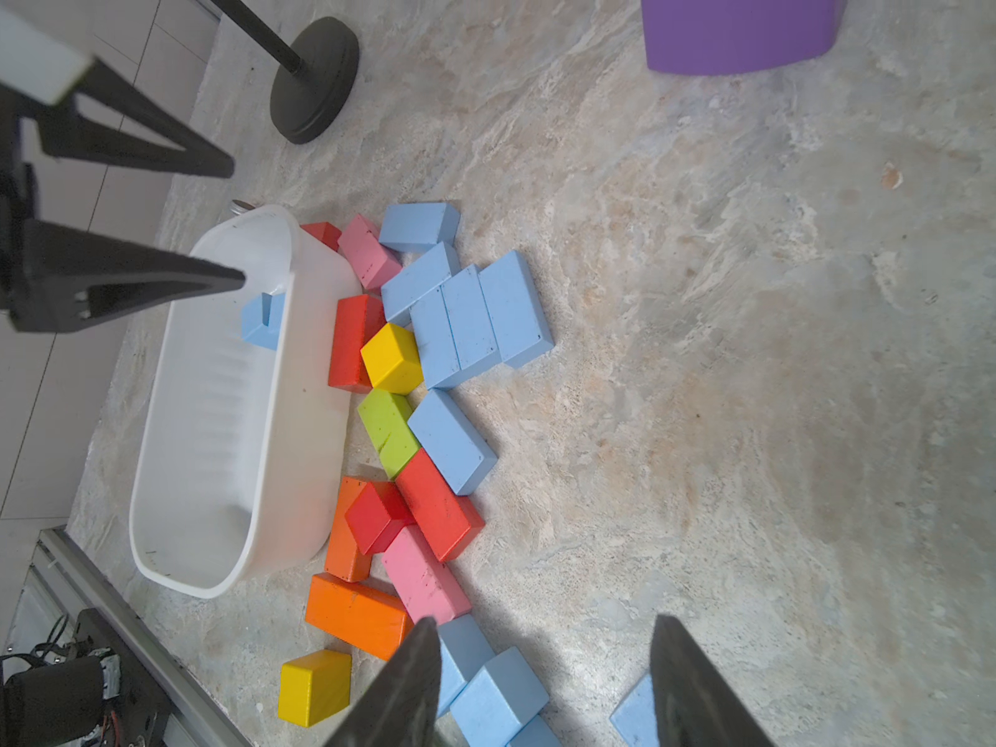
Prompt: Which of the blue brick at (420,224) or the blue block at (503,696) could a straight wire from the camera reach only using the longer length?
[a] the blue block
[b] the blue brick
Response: b

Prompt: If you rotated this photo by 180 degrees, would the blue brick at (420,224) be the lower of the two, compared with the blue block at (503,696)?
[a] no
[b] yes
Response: b

